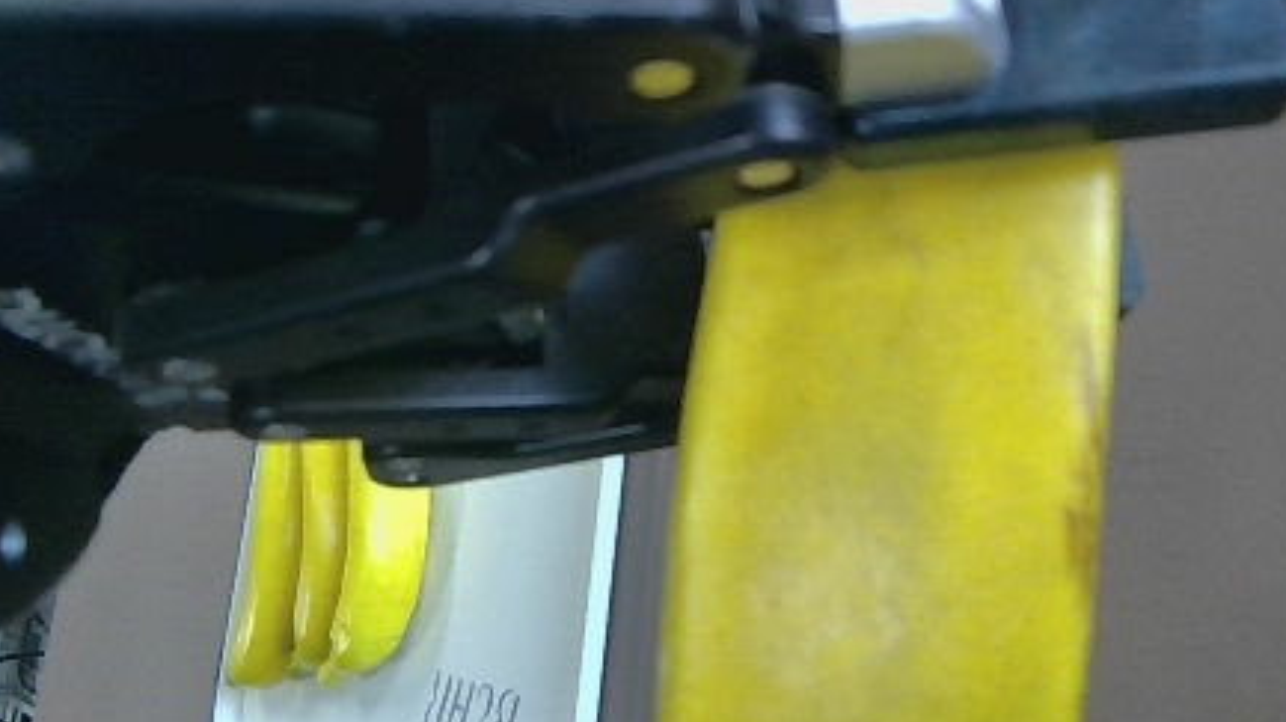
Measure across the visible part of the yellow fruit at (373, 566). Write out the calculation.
True span: about 3.6 cm
Opposite edges: (345, 563), (422, 573)
Apparent span = sqrt((422 - 345)^2 + (573 - 563)^2) = 78 px
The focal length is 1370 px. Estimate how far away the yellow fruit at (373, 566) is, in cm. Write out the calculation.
Depth = focal length * true span / apparent span = 1370 * 3.6 / 78 = 63.2 cm
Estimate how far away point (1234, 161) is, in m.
0.372
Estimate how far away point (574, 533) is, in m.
0.576
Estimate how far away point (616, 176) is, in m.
0.120
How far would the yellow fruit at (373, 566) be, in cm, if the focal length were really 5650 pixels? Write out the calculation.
Depth = focal length * true span / apparent span = 5650 * 3.6 / 78 = 260.8 cm
